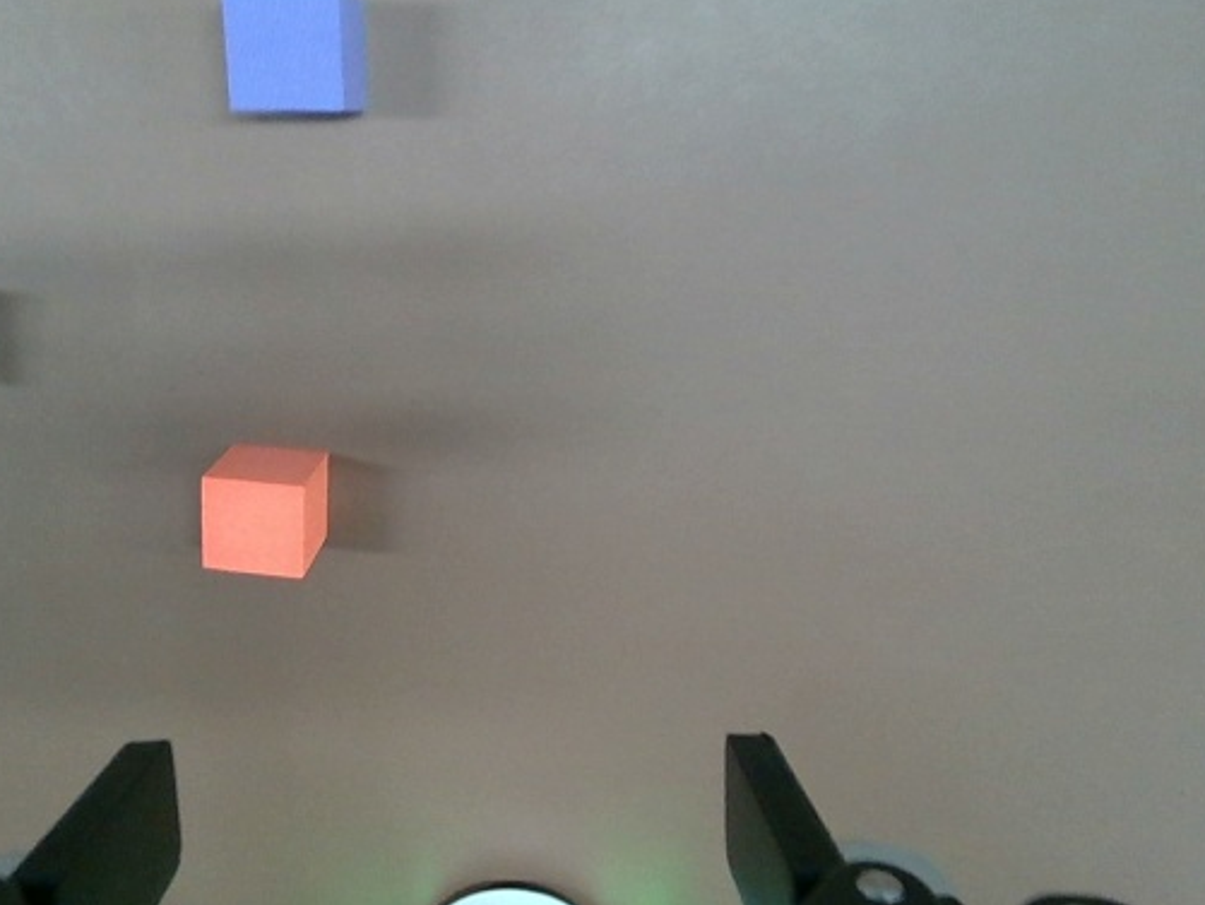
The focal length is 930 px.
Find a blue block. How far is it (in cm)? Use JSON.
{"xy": [297, 49], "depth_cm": 46.4}
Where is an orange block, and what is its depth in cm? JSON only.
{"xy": [263, 494], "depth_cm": 55.0}
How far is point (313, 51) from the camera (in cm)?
46.4
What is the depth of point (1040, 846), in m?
0.665
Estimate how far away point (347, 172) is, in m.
0.547
